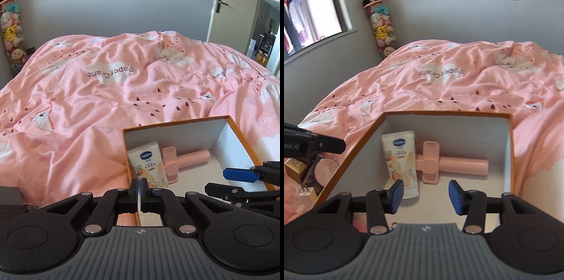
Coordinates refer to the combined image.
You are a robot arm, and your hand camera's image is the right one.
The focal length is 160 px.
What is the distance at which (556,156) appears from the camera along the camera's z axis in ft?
0.527

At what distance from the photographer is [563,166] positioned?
0.459 feet

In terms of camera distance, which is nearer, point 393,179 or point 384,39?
point 393,179

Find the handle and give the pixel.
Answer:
(450, 166)

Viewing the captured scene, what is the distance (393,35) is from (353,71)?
738mm

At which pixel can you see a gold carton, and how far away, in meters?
(296,170), 0.289 meters

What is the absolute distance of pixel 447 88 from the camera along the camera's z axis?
481 mm

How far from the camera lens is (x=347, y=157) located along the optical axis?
0.213m

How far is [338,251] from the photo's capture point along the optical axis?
0.040 meters

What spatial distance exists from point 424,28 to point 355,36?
0.865m

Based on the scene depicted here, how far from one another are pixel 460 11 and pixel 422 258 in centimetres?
206.9

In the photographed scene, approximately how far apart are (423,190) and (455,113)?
14.4 cm

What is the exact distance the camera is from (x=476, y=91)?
1.427 feet

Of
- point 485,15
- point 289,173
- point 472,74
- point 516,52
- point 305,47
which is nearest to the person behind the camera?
point 289,173

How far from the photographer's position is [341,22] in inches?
55.96

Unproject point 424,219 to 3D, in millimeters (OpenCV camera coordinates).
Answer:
(1, 126, 235)

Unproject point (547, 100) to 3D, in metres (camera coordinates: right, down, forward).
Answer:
(0.358, -0.117, 0.358)

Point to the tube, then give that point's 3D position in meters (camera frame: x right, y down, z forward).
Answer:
(401, 164), at (-0.038, 0.040, 0.270)

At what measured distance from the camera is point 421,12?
5.076 ft

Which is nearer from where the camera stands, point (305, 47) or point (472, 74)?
point (472, 74)

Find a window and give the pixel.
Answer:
(299,26)
